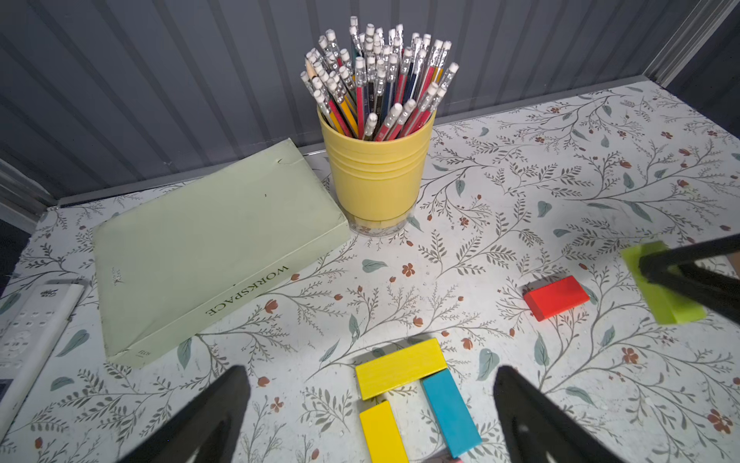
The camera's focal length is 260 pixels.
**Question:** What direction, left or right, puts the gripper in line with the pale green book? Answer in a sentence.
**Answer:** For the pale green book, it's left.

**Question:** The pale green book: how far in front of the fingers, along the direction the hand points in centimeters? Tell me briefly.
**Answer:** About 20.3 centimeters.

